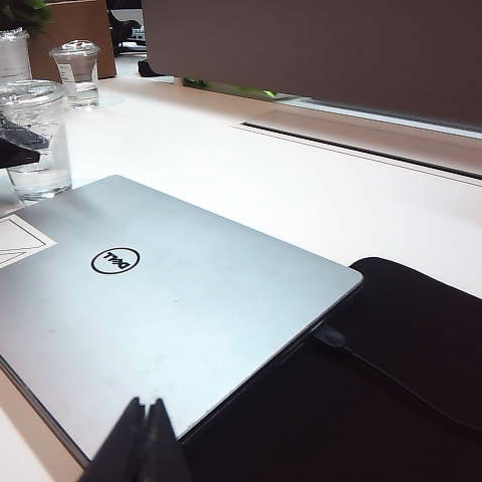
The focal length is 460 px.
can u tell if the laptop is left or right of gripper
[A] left [B] right
[A]
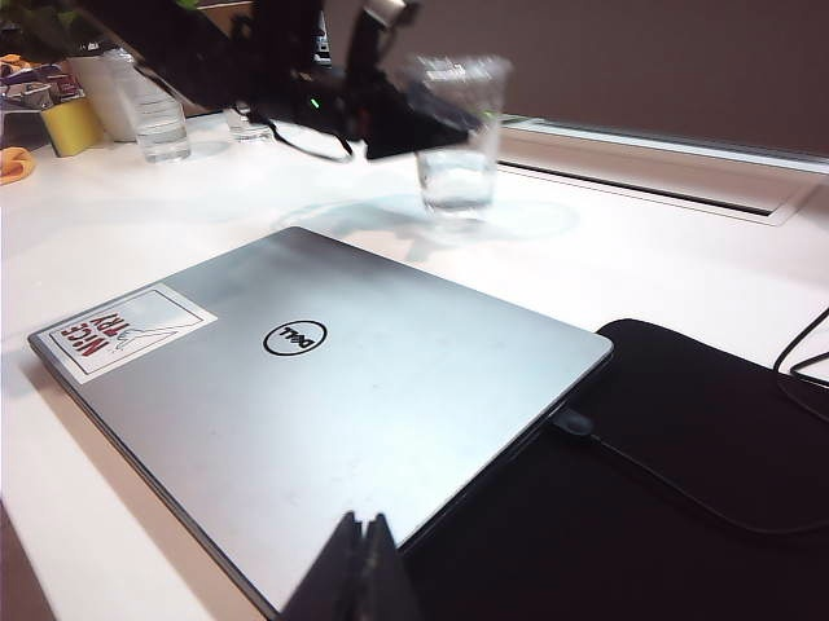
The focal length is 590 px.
can u tell if the laptop is left or right of gripper
[A] left [B] right
[A]
